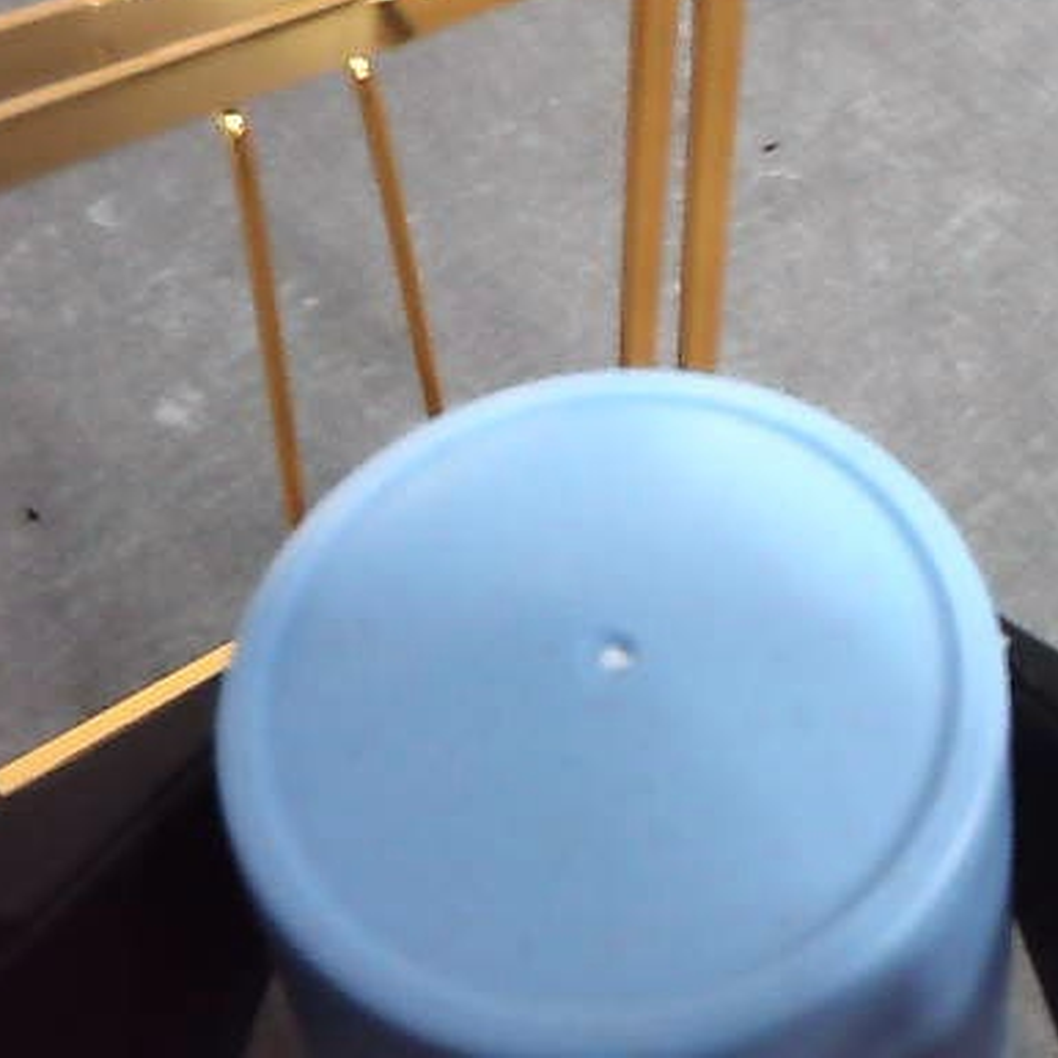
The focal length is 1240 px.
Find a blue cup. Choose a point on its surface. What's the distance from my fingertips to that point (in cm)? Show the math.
Where the fingertips would meet: at (645, 652), depth ≈ 13.3 cm
Blue cup: at (616, 713), depth ≈ 8.3 cm
Ahead = object depth − fingertip depth = 8.3 − 13.3 = -5.0 cm
Right of the fingertips ≈ -0.2 cm
Down from the fingertips ≈ -0.6 cm
Straight-line distance = √(ahead² + right² + down²) = √((-5.0)² + (-0.2)² + (-0.6)²) = 5.0 cm
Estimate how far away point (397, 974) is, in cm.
7.3
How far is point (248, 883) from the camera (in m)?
0.079
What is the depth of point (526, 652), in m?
0.086
